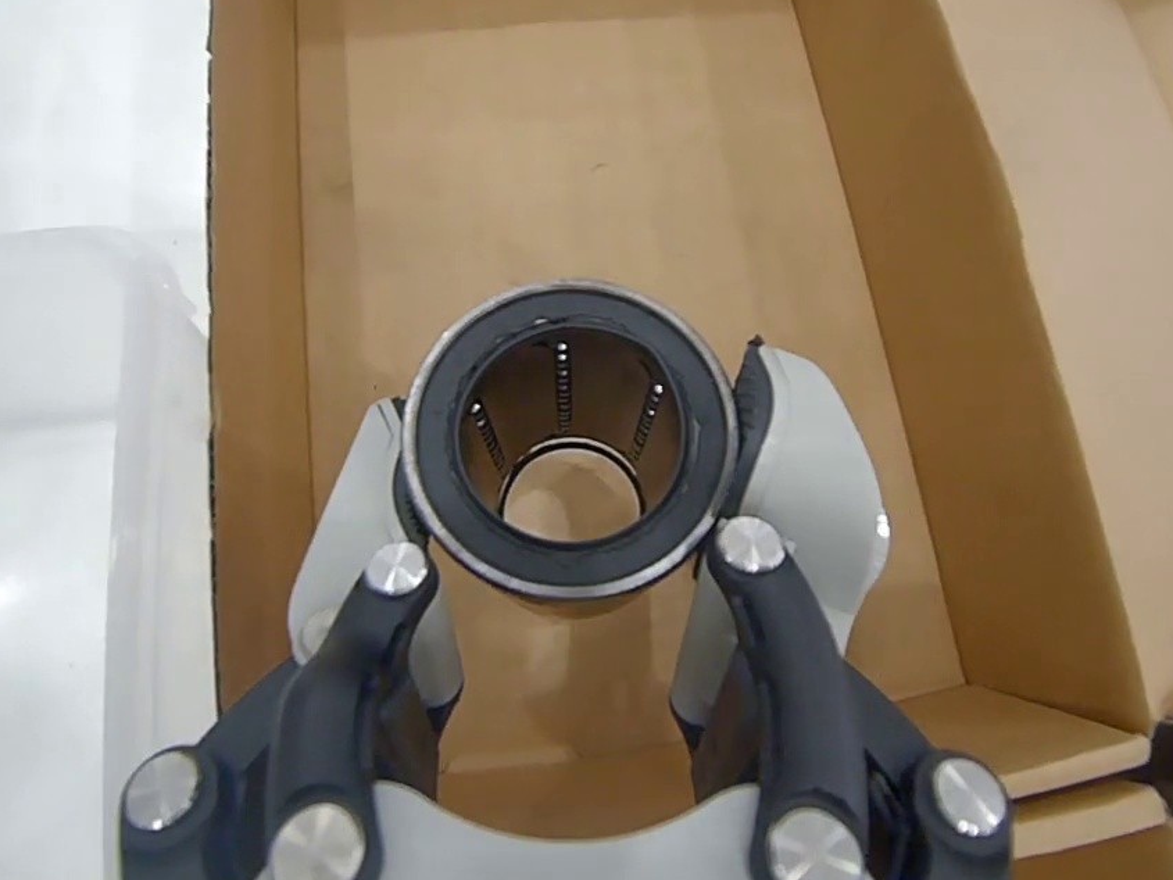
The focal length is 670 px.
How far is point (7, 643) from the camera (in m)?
0.198
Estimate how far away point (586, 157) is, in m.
0.248
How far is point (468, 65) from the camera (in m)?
0.253
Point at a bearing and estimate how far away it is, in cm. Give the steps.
Location: (579, 565)
Opposite edges: (568, 281), (568, 603)
Size in the image = 603 − 281 = 322 px
Real size ≈ 5.2 cm
Distance from the camera = focal length × real size ÷ size in the image = 670 × 5.2 ÷ 322 = 10.8 cm
